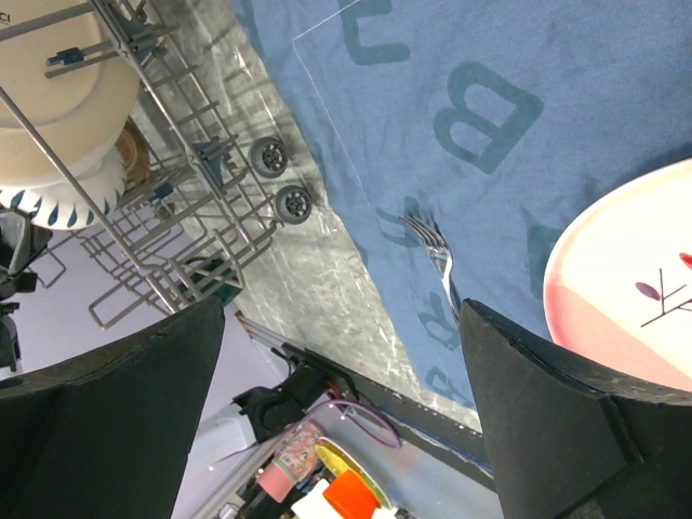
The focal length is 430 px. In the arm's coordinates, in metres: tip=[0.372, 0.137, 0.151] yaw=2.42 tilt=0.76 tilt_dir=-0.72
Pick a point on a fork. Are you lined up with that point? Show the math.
Fork: pixel (434, 240)
Where the gripper would land if lowered straight down: (527, 148)
Error right in the picture ≈ -0.041 m
Error up in the picture ≈ -0.097 m
Picture right, in the arm's axes = (cos(yaw), sin(yaw)) = (cos(2.42), sin(2.42)) = (-0.751, 0.661)
Picture up, in the arm's axes = (-sin(yaw), cos(yaw)) = (-0.661, -0.751)
Move = error right × picture right + error up × picture up = -0.041 × (-0.751, 0.661) + (-0.097) × (-0.661, -0.751) = (0.095, 0.046) m
Target = tip + move = (0.372, 0.137) + (0.095, 0.046) = (0.467, 0.183) m
Length of the move = √(0.095² + 0.046²) = 0.106 m
Lined up (within 0.02 m)? 0.106 ≥ 0.02, so no
